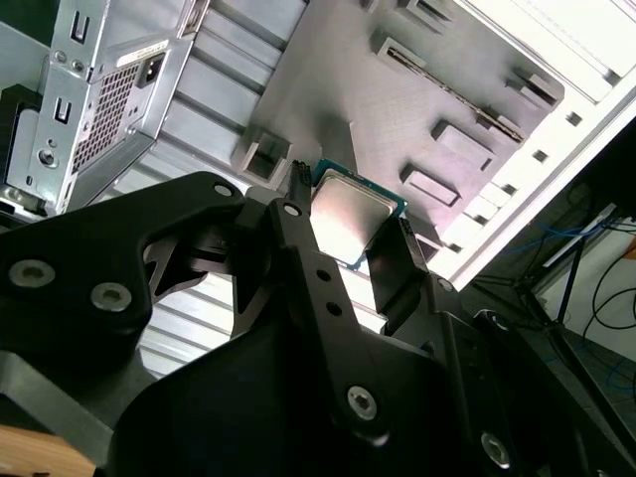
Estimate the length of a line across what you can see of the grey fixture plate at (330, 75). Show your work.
Actual size ≈ 21.6 cm
Edge pixels: (291, 40), (513, 152)
Apparent size = √((513 - 291)² + (152 - 40)²) = 249 px
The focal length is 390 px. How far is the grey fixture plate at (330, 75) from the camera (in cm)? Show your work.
Depth = focal length · actual size / apparent size = 390 · 21.6 / 249 = 33.8 cm
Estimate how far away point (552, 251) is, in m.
1.410
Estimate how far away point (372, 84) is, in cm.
32.2
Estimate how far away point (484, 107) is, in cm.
33.2
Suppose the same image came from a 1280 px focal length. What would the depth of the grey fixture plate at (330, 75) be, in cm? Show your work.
Depth = focal length · actual size / apparent size = 1280 · 21.6 / 249 = 111.0 cm
